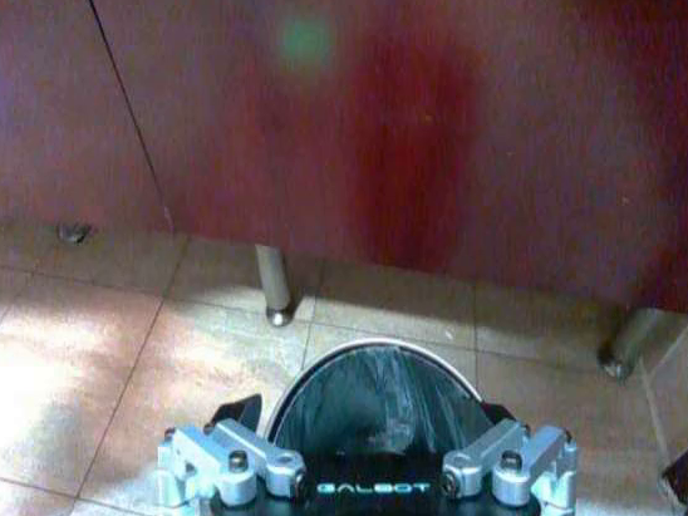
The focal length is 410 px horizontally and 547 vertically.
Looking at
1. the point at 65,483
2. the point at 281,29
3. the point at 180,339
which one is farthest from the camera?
the point at 180,339

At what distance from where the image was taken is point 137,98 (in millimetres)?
501

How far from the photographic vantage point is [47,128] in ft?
1.81

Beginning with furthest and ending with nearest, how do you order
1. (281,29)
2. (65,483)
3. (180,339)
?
(180,339) → (65,483) → (281,29)

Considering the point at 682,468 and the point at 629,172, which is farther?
the point at 682,468

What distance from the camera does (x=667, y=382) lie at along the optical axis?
65.9 cm

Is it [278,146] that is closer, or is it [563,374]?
[278,146]

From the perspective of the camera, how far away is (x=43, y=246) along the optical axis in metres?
0.94

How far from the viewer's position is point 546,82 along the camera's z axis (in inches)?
16.00

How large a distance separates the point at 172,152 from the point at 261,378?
356 mm

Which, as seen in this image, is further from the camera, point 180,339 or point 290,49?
point 180,339

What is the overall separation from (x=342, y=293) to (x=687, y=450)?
593 mm

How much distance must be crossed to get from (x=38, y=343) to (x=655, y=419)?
44.97 inches

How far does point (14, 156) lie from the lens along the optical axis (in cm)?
59.5

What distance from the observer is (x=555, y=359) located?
30.01 inches

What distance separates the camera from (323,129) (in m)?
0.49

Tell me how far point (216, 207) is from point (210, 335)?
0.943 ft

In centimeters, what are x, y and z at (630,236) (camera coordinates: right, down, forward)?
(34.5, -1.9, 49.4)

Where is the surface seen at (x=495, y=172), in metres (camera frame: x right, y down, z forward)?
(0.175, -0.074, 0.477)

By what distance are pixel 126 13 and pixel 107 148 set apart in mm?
170

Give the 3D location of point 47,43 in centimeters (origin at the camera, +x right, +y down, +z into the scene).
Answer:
(-34.9, -18.9, 47.7)

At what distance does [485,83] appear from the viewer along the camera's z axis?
1.374ft

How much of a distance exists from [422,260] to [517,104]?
207 mm
